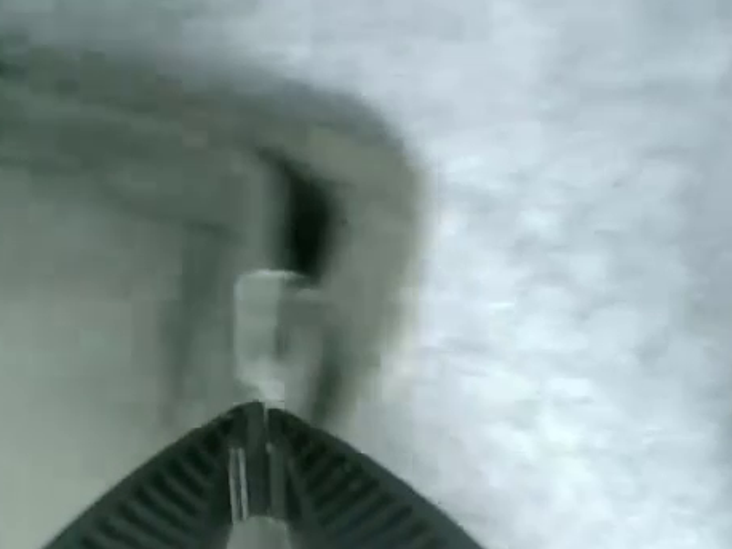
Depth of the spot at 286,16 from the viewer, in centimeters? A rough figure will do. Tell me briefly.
Approximately 15 cm.
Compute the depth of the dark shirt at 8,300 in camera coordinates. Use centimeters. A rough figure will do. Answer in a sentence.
It's about 17 cm away.
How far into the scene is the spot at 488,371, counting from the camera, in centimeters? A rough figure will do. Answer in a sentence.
Its depth is about 19 cm.
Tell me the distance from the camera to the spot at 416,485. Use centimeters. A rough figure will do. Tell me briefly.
Approximately 21 cm.
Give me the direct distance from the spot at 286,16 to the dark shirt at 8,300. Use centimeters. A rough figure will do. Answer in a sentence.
My estimate is 9 cm.
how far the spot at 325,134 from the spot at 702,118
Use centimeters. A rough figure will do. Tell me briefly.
Around 8 cm.
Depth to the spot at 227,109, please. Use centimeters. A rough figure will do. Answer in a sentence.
I'd say 16 cm.
